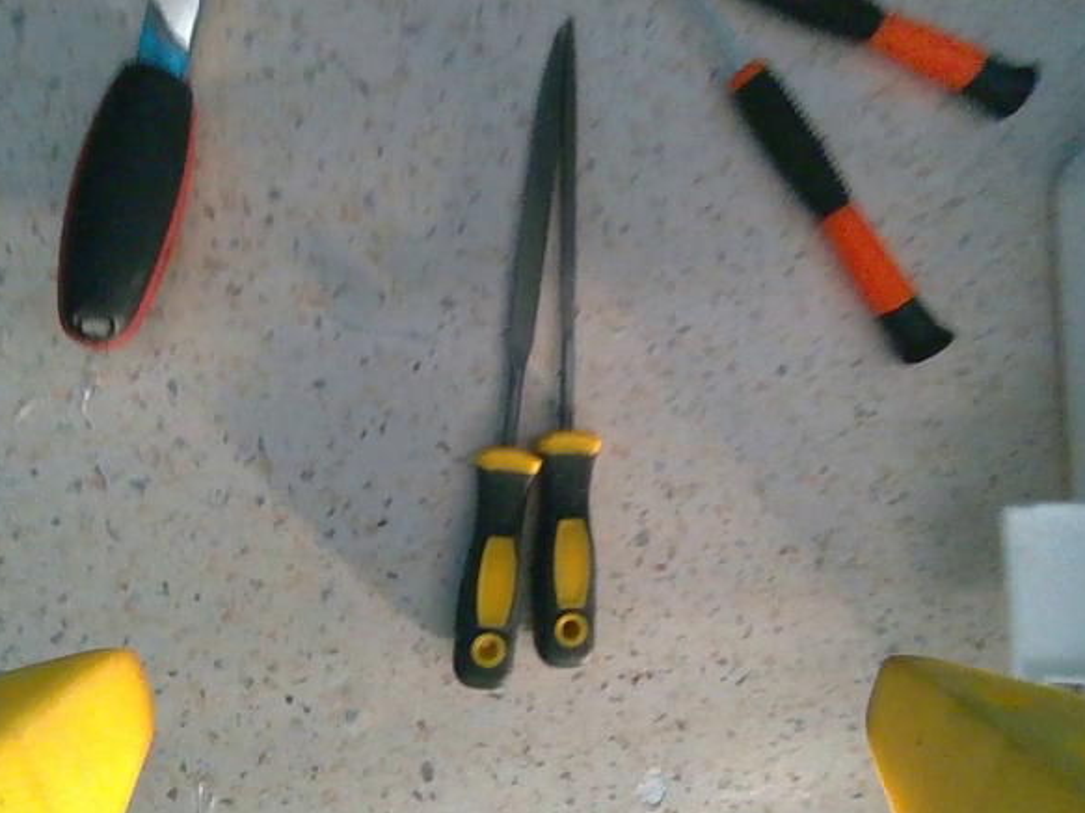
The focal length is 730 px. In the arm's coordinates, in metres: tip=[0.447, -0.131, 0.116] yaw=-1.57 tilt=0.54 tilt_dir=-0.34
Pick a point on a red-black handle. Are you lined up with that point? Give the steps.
Red-black handle: pixel (127, 198)
Going straight down, the gripper lands at: (435, 570)
Gap right in the picture ≈ -0.073 m
Gap up in the picture ≈ 0.089 m
Picture right, in the arm's axes = (cos(yaw), sin(yaw)) = (cos(-1.57), sin(-1.57)) = (0.001, -1.000)
Picture up, in the arm's axes = (-sin(yaw), cos(yaw)) = (1.000, 0.001)
Move = gap right * picture right + gap up * picture up = -0.073 * (0.001, -1.000) + 0.089 * (1.000, 0.001) = (0.089, 0.073) m
New position = tip + move = (0.447, -0.131) + (0.089, 0.073) = (0.536, -0.058) m
Distance to move = sqrt(0.089^2 + 0.073^2) = 0.115 m
Lined up (within 0.02 m)? 0.115 >= 0.02, so no
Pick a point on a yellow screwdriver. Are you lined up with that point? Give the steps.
Yellow screwdriver: pixel (486, 611)
Going straight down, the gripper lands at: (435, 570)
Gap right in the picture ≈ 0.011 m
Gap up in the picture ≈ -0.009 m
Picture right, in the arm's axes = (cos(yaw), sin(yaw)) = (cos(-1.57), sin(-1.57)) = (0.001, -1.000)
Picture up, in the arm's axes = (-sin(yaw), cos(yaw)) = (1.000, 0.001)
Move = gap right * picture right + gap up * picture up = 0.011 * (0.001, -1.000) + (-0.009) * (1.000, 0.001) = (-0.009, -0.011) m
New position = tip + move = (0.447, -0.131) + (-0.009, -0.011) = (0.438, -0.142) m
Distance to move = sqrt((-0.009)^2 + (-0.011)^2) = 0.014 m
Lined up (within 0.02 m)? 0.014 < 0.02, so yes
